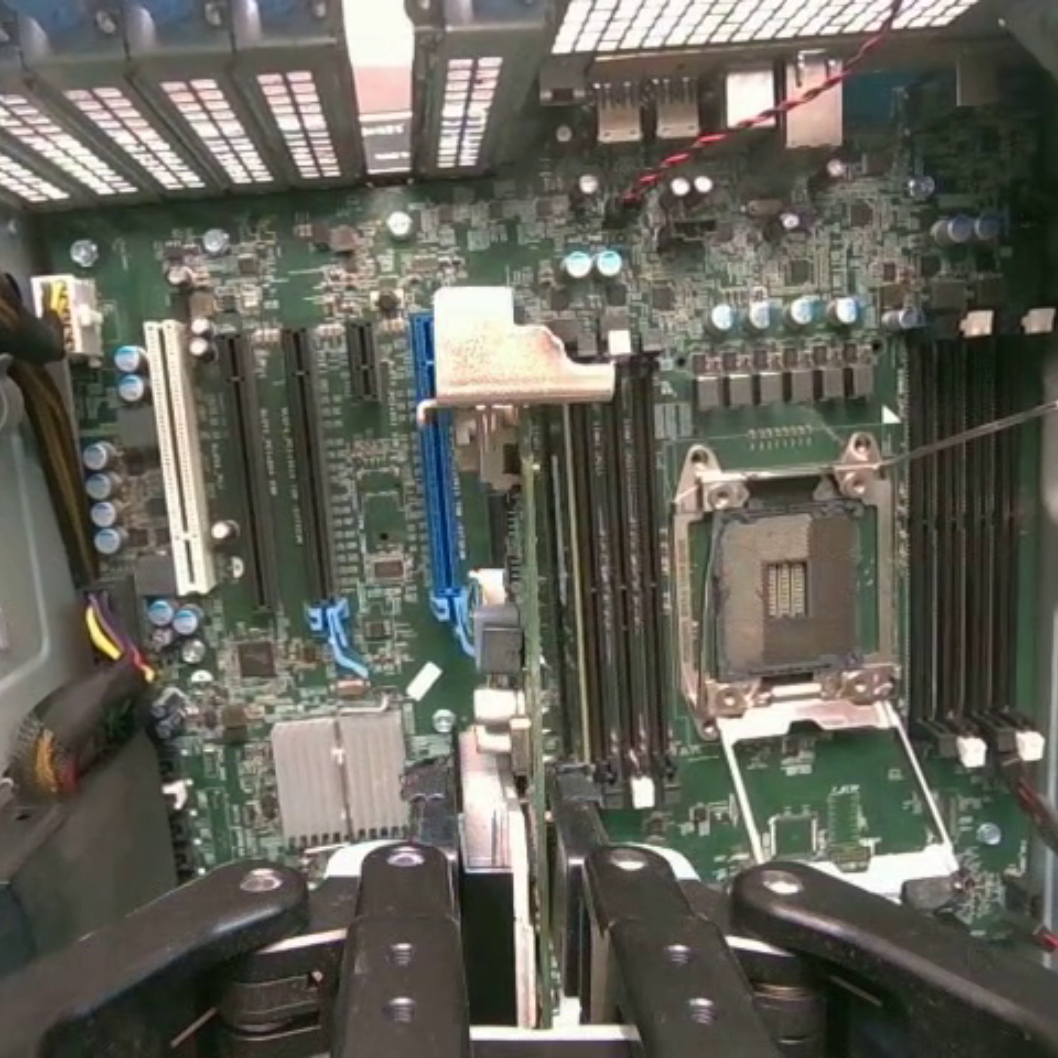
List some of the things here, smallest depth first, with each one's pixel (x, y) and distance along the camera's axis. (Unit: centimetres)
1. black cable bundle: [78, 724], 22.6 cm
2. green motherboard: [329, 594], 28.2 cm

